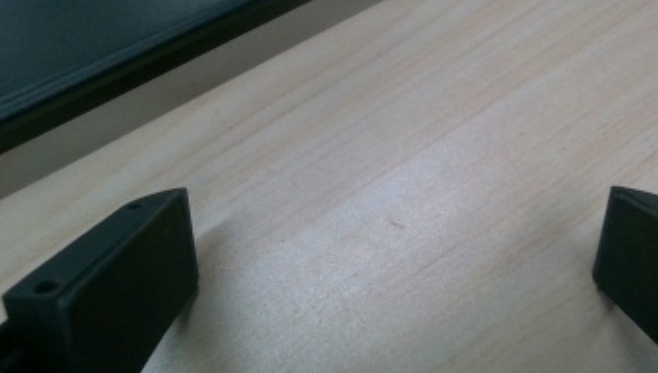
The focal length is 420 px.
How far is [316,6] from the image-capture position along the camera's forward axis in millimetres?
151

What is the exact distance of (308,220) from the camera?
0.11 metres

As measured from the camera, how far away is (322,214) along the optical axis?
0.12m

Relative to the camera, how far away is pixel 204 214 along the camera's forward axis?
11.7cm

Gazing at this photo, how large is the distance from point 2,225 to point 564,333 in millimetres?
148

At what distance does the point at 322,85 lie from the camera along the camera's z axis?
134 mm

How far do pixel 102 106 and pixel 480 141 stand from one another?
11.7 centimetres

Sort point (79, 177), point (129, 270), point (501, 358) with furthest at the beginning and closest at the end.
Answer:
point (79, 177) → point (501, 358) → point (129, 270)

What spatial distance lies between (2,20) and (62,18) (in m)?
0.02

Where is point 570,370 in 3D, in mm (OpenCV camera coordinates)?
(56, 42, 94)

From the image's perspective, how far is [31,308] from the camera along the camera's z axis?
0.190ft

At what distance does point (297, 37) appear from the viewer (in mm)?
145

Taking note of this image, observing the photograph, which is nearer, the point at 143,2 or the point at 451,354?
the point at 451,354

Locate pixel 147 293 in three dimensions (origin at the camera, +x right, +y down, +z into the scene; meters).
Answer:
(-0.032, 0.019, 0.076)

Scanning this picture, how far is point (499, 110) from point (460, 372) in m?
0.08

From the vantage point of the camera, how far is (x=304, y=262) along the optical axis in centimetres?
10.9

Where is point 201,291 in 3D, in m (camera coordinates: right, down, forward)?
(-0.032, 0.026, 0.108)

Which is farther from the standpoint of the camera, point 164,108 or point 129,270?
point 164,108

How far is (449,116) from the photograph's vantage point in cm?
12.7

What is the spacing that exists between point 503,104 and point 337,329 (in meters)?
0.08

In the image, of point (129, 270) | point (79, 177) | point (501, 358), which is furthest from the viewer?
point (79, 177)

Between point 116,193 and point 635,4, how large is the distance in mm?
187

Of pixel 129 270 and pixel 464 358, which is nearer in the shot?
pixel 129 270
